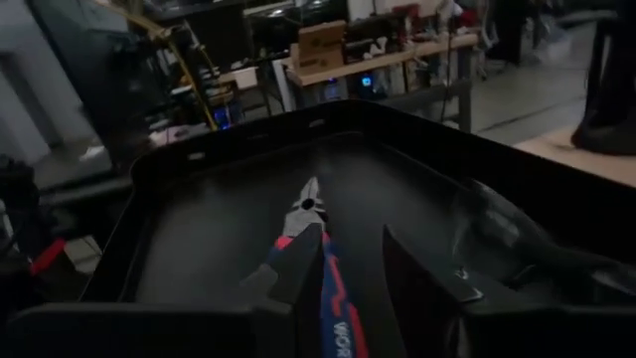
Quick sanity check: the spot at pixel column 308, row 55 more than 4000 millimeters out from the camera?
no
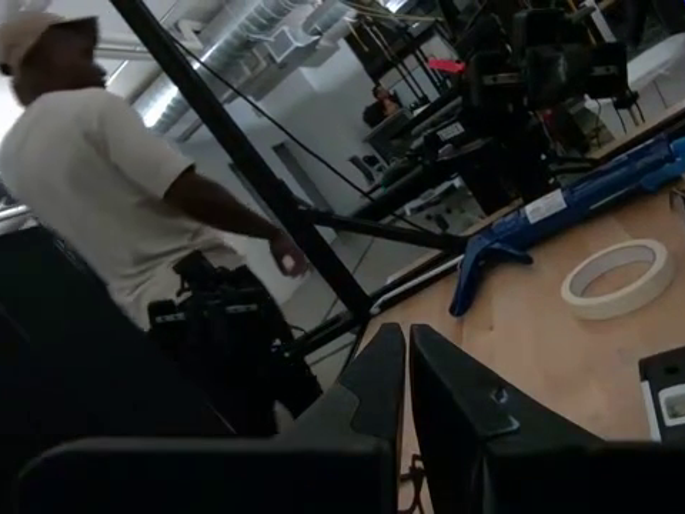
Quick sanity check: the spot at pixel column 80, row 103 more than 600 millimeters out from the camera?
yes
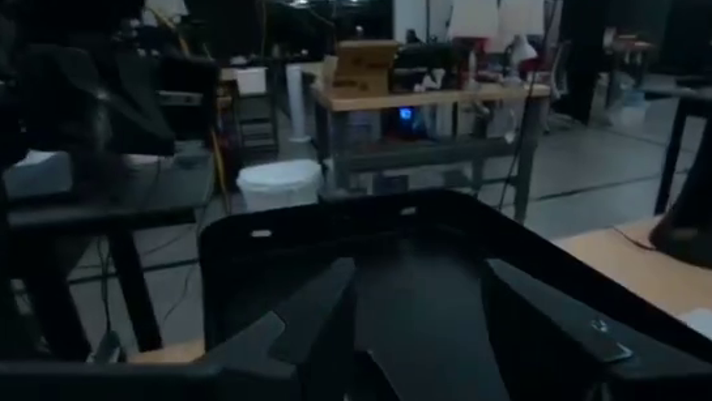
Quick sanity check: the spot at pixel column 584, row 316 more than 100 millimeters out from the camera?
no
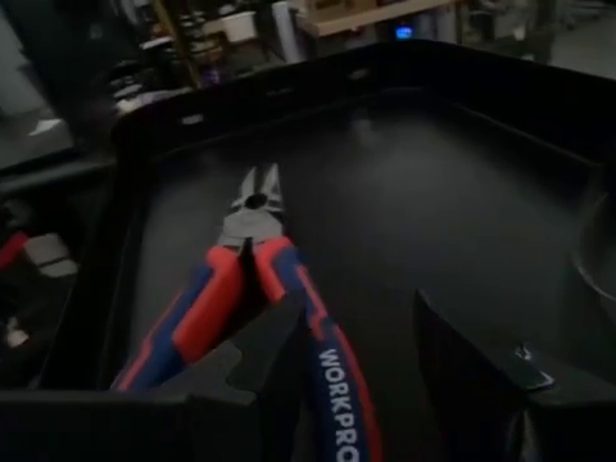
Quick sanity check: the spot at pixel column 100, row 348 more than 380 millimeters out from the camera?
no
